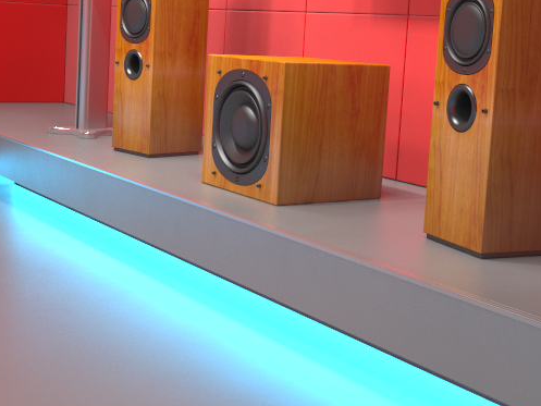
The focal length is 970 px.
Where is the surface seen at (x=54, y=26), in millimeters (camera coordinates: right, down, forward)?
(-1098, -897, 4831)

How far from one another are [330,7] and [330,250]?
1.40m

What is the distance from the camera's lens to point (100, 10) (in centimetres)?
357

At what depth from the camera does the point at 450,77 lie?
2.04 m

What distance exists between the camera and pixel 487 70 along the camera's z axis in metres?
1.93

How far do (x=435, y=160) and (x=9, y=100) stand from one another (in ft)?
10.4

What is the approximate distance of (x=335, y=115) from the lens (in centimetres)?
248

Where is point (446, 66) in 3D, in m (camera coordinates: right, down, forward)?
(0.37, -0.29, 2.05)

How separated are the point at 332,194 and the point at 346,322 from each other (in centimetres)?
63

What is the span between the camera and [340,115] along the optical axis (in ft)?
8.15

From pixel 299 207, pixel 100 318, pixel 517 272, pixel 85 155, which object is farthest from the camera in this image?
pixel 85 155

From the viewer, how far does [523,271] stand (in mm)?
1898

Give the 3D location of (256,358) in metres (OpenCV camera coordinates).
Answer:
(-0.03, 0.33, 2.05)

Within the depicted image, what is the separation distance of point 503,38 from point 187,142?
1.52 meters

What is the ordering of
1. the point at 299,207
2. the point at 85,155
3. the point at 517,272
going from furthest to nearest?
the point at 85,155, the point at 299,207, the point at 517,272

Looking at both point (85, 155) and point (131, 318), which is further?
point (85, 155)

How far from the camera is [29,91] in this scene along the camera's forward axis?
4.82 meters

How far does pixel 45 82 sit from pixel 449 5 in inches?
127

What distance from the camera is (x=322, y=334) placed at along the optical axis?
2245mm

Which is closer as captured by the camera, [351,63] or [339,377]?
[339,377]

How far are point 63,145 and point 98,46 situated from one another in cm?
49

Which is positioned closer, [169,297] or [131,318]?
[131,318]

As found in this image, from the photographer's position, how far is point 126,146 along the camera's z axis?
10.5ft
